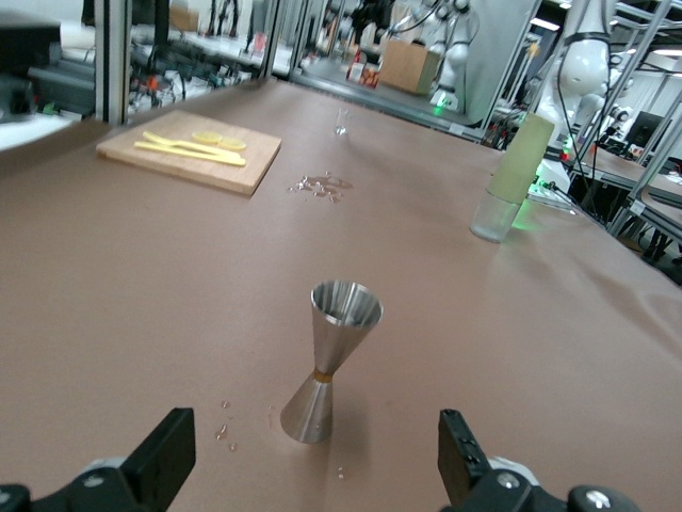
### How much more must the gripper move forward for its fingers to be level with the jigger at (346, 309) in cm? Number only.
11.7

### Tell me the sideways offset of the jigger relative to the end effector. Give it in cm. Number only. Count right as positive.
+1.1

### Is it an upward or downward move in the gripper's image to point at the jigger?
up

